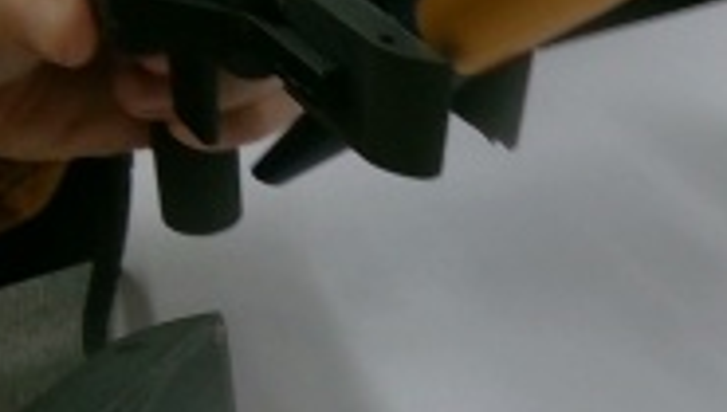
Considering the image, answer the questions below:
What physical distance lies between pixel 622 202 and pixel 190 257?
0.637 ft

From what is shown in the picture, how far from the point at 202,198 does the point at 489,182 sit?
6.49 inches

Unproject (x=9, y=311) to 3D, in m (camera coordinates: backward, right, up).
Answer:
(-1.756, -0.648, -0.207)

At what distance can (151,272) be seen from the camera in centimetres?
40.0

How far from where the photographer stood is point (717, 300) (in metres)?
0.288

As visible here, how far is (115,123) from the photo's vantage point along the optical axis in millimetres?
267

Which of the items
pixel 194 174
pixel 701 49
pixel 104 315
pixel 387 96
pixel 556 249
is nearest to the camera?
pixel 387 96

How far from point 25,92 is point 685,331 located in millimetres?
214

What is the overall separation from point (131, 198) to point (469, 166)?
6.79 inches

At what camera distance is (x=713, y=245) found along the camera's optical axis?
1.034ft

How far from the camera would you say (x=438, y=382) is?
290mm

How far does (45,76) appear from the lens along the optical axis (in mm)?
257

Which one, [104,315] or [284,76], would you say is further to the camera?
[104,315]

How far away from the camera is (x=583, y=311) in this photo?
302 millimetres

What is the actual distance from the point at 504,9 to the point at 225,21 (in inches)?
2.39

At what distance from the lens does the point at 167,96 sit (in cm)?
23.3

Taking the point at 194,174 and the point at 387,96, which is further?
the point at 194,174

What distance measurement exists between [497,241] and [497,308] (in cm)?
4.6

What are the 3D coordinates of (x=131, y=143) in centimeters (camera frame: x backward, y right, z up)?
(-27.3, -6.6, 1.8)

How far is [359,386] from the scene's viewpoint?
300 mm

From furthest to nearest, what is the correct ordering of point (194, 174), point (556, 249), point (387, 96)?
point (556, 249) → point (194, 174) → point (387, 96)

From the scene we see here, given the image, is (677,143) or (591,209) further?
(677,143)

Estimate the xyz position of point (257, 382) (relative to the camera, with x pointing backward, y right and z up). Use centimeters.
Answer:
(-31.6, -3.7, -6.4)
